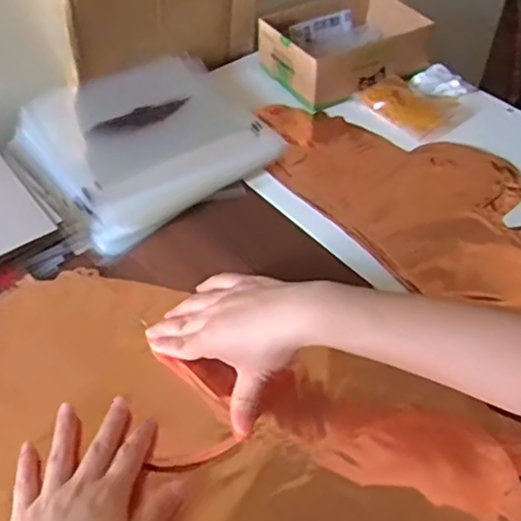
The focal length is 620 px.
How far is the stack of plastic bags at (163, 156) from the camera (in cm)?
68.8
